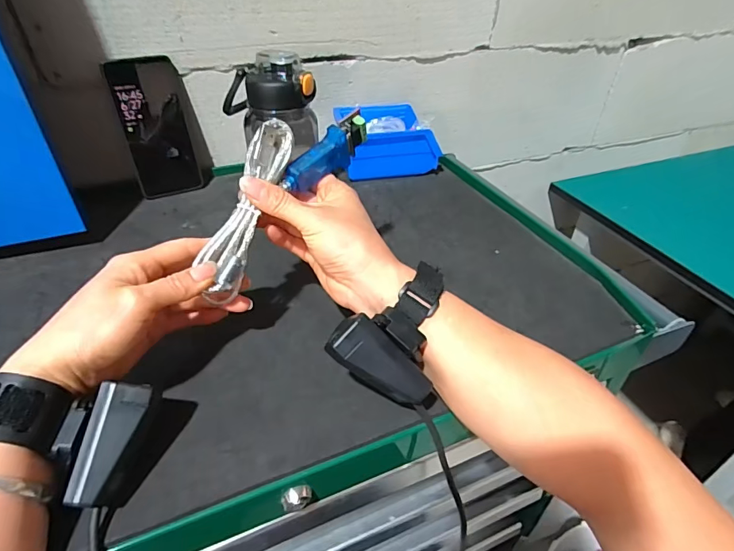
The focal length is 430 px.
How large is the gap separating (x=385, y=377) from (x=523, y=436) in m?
0.10

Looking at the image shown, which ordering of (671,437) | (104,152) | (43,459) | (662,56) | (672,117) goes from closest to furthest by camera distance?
(43,459) < (104,152) < (662,56) < (672,117) < (671,437)

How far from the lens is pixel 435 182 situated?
61.9 cm

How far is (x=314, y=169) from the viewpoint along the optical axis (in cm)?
34.9

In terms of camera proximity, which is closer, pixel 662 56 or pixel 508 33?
pixel 508 33

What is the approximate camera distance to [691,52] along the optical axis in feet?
2.90

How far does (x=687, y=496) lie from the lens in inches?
9.94

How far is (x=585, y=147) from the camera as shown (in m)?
0.90

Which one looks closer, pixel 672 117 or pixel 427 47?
pixel 427 47

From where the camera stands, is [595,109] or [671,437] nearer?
[595,109]

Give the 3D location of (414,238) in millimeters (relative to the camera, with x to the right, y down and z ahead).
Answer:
(54, -43, 501)

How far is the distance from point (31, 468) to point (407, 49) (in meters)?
0.64

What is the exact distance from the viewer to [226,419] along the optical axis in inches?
12.20

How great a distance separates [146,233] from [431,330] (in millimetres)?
373

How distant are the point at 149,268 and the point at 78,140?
13.31 inches

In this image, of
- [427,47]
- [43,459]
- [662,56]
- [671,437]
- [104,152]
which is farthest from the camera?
[671,437]

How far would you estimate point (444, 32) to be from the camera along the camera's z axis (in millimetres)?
642

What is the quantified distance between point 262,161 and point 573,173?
810mm

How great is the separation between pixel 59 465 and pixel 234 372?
12.6cm

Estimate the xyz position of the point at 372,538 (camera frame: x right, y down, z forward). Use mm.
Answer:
(5, 243, 401)

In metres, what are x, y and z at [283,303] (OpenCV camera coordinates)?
(-0.080, 0.027, 0.413)

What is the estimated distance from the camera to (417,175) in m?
0.62

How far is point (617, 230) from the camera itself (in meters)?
0.83
